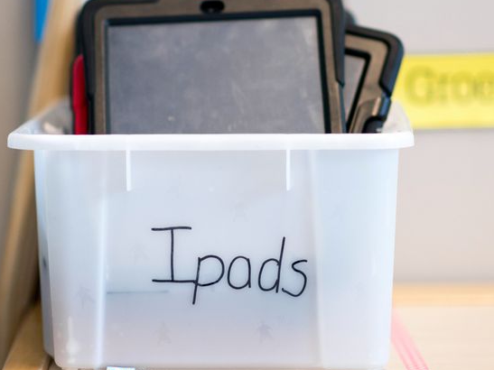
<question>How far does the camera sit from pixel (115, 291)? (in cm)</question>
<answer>76.2</answer>
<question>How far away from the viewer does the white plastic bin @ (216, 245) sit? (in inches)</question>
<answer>29.8</answer>
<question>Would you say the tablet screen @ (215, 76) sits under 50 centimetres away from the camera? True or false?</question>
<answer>false</answer>
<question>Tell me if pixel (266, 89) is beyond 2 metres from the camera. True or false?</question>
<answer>false</answer>
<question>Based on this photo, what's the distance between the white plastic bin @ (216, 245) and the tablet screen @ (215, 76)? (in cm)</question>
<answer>13.5</answer>
